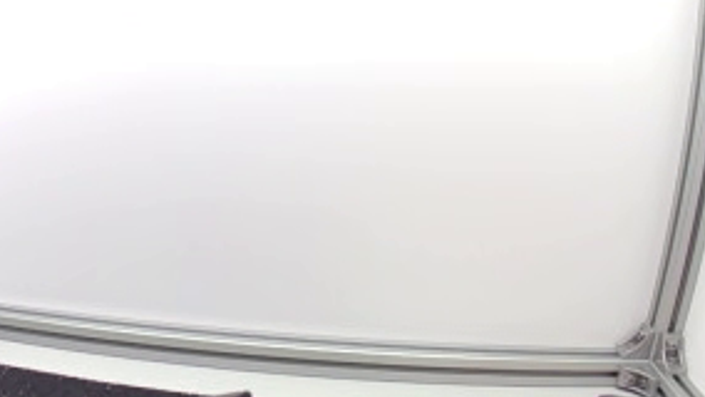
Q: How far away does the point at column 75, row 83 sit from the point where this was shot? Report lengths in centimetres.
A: Approximately 64.9 cm.
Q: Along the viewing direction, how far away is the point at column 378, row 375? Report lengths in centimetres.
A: Approximately 65.7 cm.
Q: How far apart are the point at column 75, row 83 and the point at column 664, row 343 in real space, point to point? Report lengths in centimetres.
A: Approximately 81.1 cm.
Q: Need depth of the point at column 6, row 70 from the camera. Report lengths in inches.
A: Approximately 25.6 in.
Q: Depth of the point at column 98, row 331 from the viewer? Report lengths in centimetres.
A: Approximately 67.4 cm.
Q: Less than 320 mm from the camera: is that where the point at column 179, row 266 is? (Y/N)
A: N.
